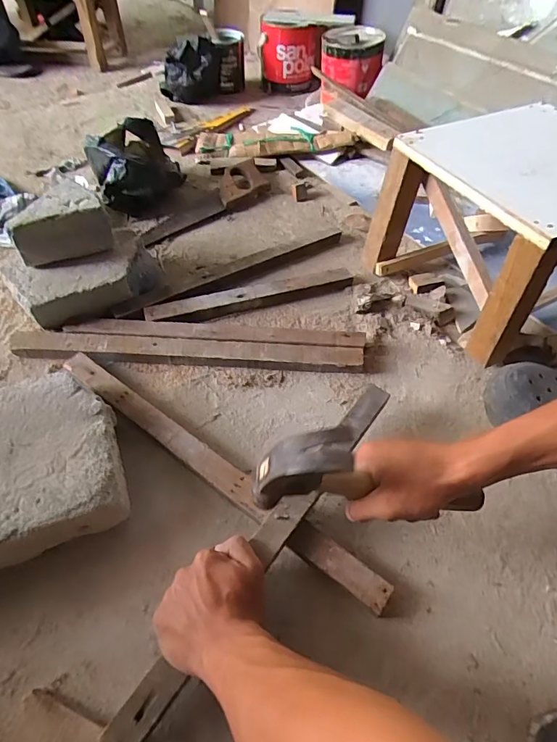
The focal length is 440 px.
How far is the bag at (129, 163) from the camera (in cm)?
84.9
